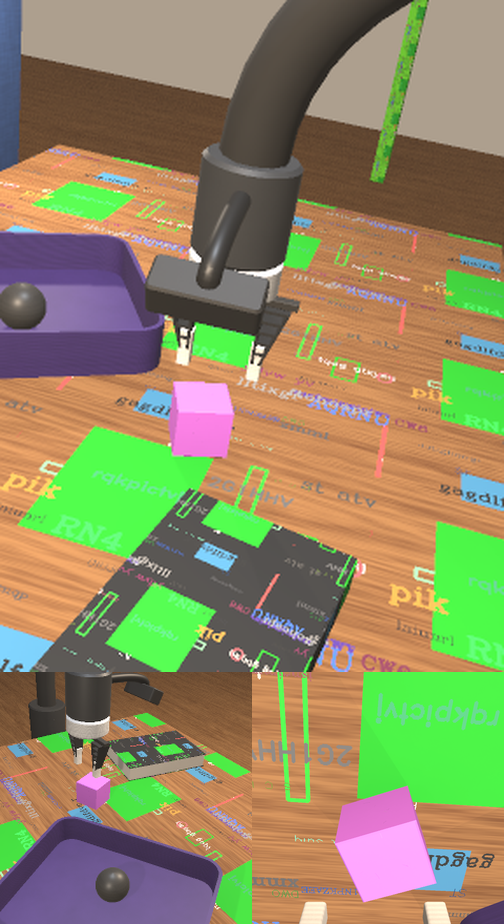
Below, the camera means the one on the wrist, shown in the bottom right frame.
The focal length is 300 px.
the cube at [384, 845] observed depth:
14.3 cm
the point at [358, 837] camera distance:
14.2 cm
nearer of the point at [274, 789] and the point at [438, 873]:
The point at [274, 789]
